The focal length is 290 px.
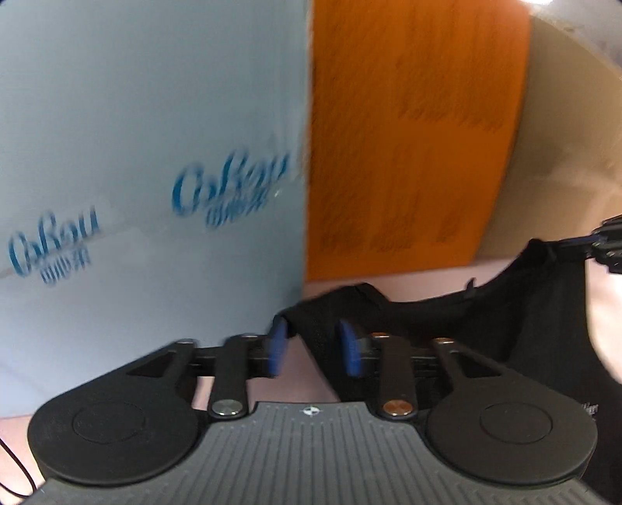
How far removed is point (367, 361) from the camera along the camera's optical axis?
94 millimetres

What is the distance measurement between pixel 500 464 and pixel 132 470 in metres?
0.071

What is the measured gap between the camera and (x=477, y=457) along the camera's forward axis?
0.040m

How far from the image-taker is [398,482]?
0.127ft

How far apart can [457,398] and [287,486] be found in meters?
0.046

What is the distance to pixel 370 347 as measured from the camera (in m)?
0.101

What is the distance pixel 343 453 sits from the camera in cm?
4.6

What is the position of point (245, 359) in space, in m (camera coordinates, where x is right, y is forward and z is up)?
(-0.021, 0.086, -0.032)

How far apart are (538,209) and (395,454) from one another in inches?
13.99

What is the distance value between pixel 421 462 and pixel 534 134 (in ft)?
1.028

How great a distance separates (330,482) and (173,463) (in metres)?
0.030

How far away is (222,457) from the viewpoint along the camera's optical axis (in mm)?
44

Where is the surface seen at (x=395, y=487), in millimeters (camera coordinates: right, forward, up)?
(14, 38, -40)

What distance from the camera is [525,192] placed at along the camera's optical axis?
0.847 feet

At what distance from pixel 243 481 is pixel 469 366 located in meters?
0.076

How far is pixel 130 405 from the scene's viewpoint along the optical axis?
5.3 centimetres

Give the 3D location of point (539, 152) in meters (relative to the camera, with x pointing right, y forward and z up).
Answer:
(0.242, 0.223, 0.114)

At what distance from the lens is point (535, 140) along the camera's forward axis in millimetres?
216
